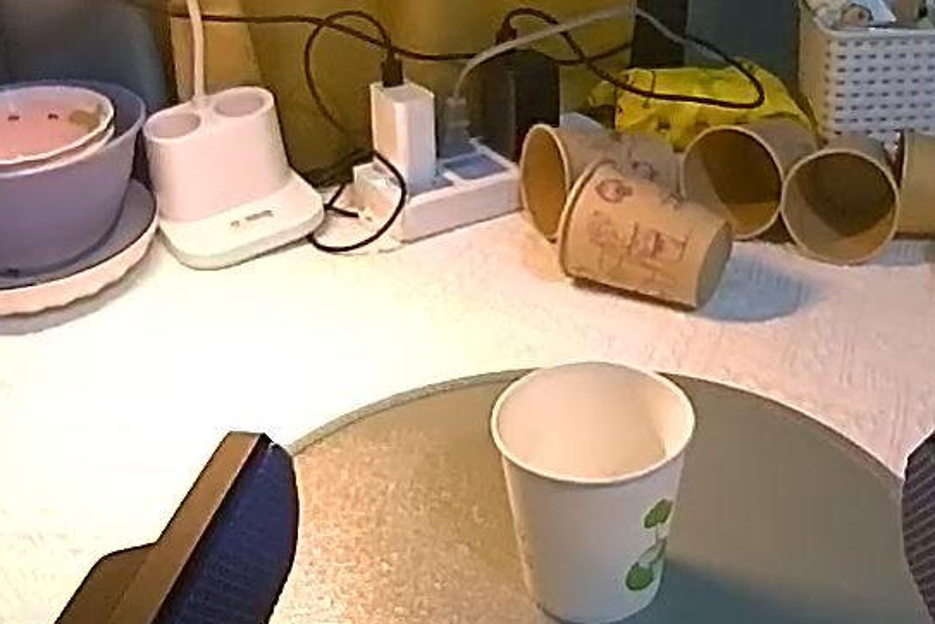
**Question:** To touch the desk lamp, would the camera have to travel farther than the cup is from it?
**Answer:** yes

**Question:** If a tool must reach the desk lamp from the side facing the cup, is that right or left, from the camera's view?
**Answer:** right

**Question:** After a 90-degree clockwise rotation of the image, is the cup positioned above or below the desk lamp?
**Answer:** below

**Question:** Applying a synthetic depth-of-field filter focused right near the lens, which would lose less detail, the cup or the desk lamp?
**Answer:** the cup

